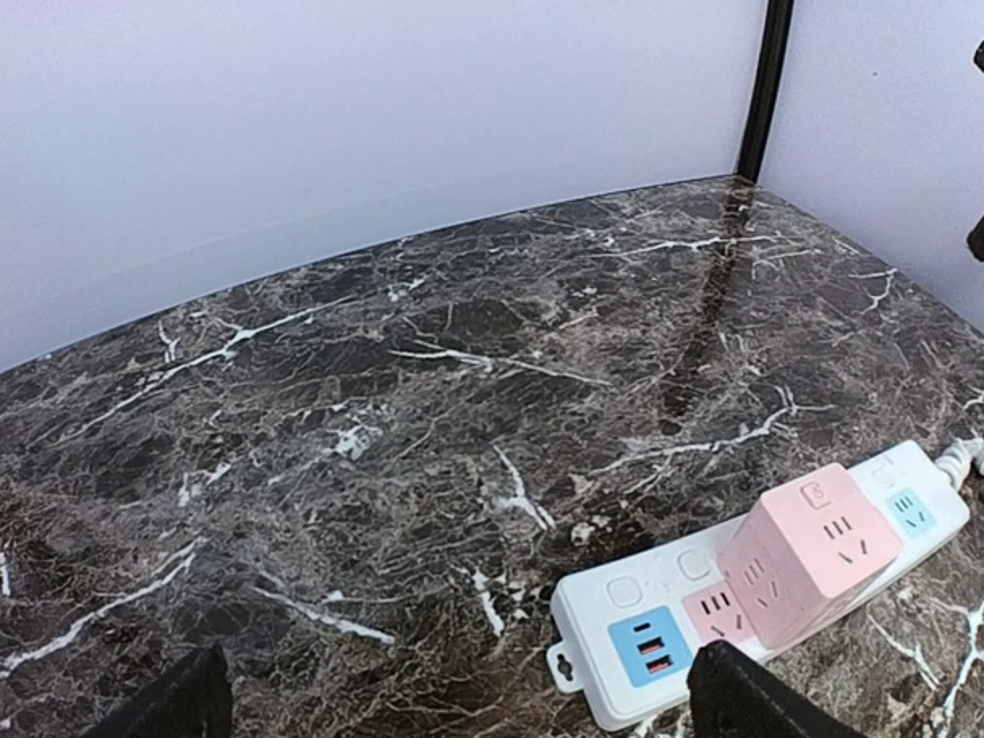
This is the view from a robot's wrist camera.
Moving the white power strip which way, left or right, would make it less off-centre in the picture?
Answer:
left
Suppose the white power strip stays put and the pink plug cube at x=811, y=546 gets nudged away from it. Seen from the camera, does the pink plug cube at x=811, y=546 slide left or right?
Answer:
right
